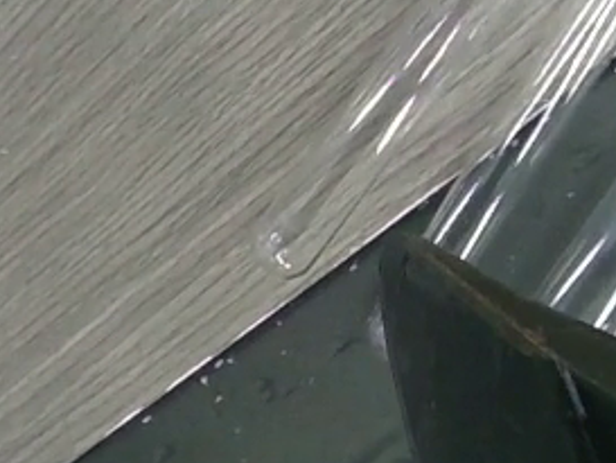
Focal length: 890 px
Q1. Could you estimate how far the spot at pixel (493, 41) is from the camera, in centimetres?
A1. 22.2 centimetres

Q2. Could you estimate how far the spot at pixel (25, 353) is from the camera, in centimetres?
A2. 25.8 centimetres

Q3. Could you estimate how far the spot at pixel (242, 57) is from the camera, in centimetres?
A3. 22.5 centimetres

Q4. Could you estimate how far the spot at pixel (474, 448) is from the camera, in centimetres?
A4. 11.3 centimetres

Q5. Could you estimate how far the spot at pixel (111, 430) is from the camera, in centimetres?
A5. 26.5 centimetres

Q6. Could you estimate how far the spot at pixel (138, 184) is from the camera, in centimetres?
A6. 23.8 centimetres

